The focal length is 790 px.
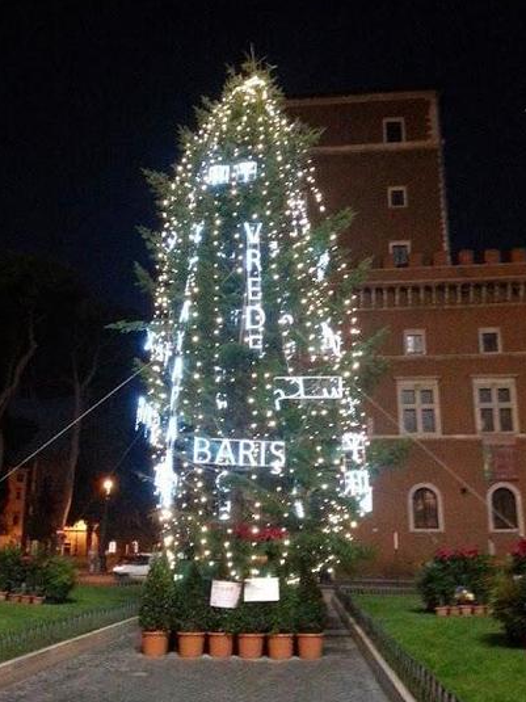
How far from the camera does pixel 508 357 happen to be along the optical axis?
116ft

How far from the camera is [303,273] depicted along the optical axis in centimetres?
1591

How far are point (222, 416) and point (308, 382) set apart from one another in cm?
190

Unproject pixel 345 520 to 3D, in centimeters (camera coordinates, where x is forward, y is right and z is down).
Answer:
(1547, 161, 330)

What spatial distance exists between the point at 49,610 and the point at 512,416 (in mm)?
23757

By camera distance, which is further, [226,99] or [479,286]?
[479,286]

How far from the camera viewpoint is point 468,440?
114 ft

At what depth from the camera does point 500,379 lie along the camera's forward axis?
3518 cm

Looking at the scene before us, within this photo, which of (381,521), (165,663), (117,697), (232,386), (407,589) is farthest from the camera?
(381,521)

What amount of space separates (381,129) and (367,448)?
26087 millimetres

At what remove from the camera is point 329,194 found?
3970 centimetres

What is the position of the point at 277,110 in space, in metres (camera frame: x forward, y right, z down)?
(17.44, 0.32, -5.29)

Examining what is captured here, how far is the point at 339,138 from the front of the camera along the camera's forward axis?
40.0 metres

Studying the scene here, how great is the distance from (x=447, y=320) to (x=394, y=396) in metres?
4.20

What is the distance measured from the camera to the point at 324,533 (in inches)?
552

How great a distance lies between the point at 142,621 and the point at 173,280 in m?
6.79

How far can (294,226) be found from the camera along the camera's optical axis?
16.6 meters

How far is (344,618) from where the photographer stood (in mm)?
18511

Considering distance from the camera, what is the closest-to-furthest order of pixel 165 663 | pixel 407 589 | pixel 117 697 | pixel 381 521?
pixel 117 697 → pixel 165 663 → pixel 407 589 → pixel 381 521

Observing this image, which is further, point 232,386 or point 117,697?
point 232,386

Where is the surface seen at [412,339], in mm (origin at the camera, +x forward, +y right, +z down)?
(35886, 6762, -536)

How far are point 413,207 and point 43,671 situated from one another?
32.0 meters

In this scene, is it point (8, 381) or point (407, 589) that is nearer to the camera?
point (407, 589)
